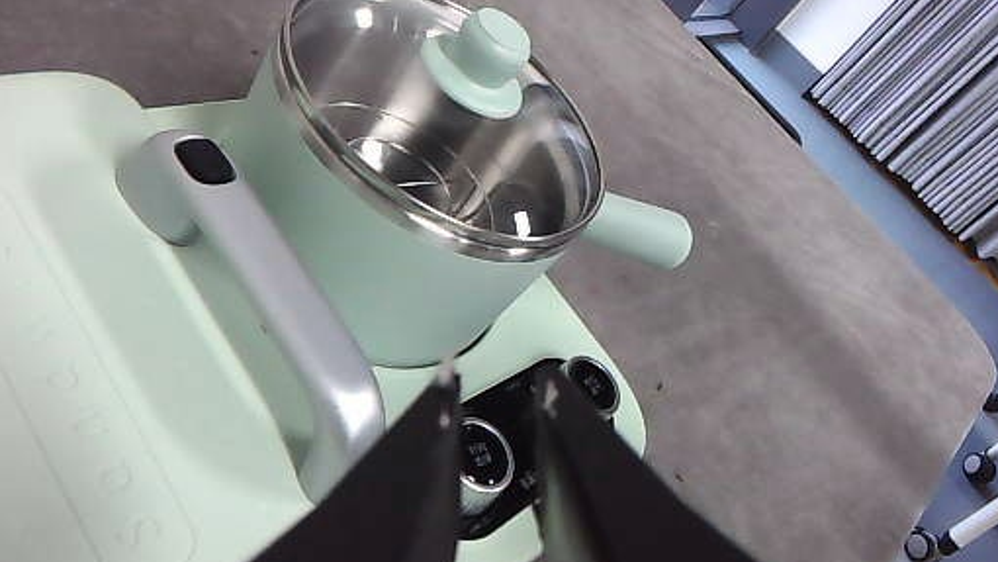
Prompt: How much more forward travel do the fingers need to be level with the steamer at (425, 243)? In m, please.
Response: About 0.198 metres along the axis.

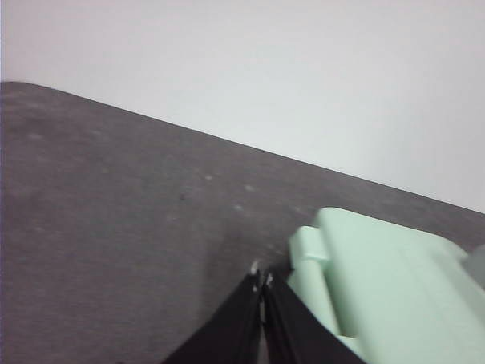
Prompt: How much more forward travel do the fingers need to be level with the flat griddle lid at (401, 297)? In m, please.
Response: About 0.117 metres along the axis.

